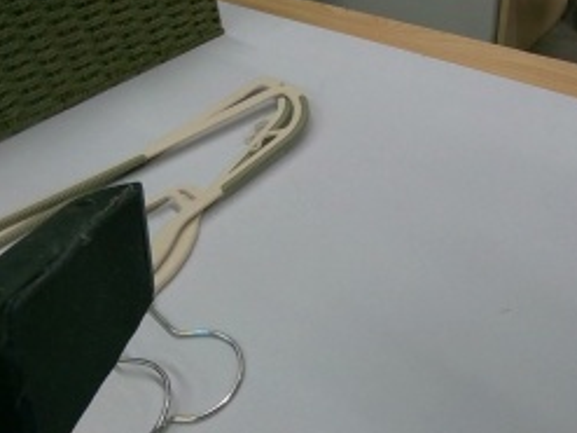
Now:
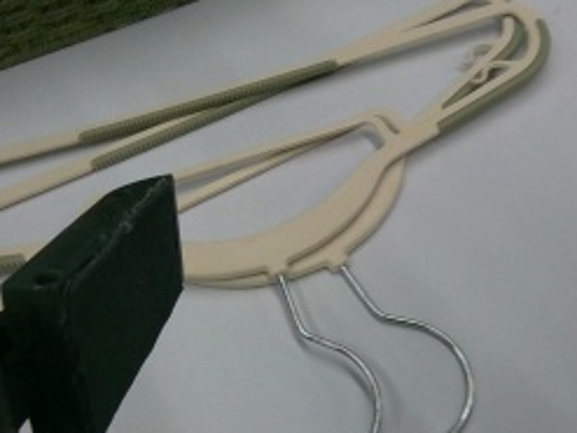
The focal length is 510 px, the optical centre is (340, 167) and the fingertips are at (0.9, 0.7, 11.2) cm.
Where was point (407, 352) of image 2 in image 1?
[197, 355]
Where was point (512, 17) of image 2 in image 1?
[284, 96]
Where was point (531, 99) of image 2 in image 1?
[296, 157]
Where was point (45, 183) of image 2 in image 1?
out of view
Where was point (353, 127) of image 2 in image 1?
[160, 203]
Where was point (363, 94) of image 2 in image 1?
[168, 177]
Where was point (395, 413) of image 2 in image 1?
[186, 396]
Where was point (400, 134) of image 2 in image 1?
[195, 199]
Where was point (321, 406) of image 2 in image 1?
[129, 406]
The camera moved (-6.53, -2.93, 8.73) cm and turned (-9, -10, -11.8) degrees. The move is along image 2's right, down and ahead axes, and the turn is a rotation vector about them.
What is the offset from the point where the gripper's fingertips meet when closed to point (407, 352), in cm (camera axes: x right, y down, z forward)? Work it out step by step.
In image 1: (197, 355)
Lens distortion: small
Corrected for the turn = (197, 355) rotated by (9, 10, 11.8) degrees = (268, 242)
Disparity in x = 268 - 407 = -139 px
Pixels from centre = 268 - 340 = -72 px
Depth = (focal length * move right - pixels from centre * move ahead) / disparity = (510 * (-6.53) - (-72) * 8.73) / (-139) = (-3330.3 - (-628.56)) / (-139) = -2701.74 / (-139) = 19.4 cm
Right of the camera = (x - centre x) * depth / focal length = (407 - 340) * 19.4 / 510 = 2.5 cm
Down from the camera = (y - centre y) * depth / focal length = (352 - 167) * 19.4 / 510 = 7.0 cm
Offset = (right, down, depth) - fingertips = (2.5, 7.0, 19.4) - (0.9, 0.7, 11.2) = (1.6, 6.3, 8.2) cm
Would the fingertips close on that exact spot? no
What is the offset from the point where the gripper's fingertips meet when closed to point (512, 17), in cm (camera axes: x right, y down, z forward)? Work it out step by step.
In image 1: (284, 96)
Lens distortion: small
Corrected for the turn = (284, 96) rotated by (9, 10, 11.8) degrees = (397, 11)
Disparity in x = 397 - 512 = -115 px
Pixels from centre = 397 - 340 = 57 px
Depth = (focal length * move right - pixels from centre * move ahead) / disparity = (510 * (-6.53) - 57 * 8.73) / (-115) = (-3330.3 - 497.61) / (-115) = -3827.91 / (-115) = 33.3 cm
Right of the camera = (x - centre x) * depth / focal length = (512 - 340) * 33.3 / 510 = 11.2 cm
Down from the camera = (y - centre y) * depth / focal length = (17 - 167) * 33.3 / 510 = -9.8 cm
Offset = (right, down, depth) - fingertips = (11.2, -9.8, 33.3) - (0.9, 0.7, 11.2) = (10.3, -10.5, 22.1) cm
Would the fingertips close on that exact spot? no
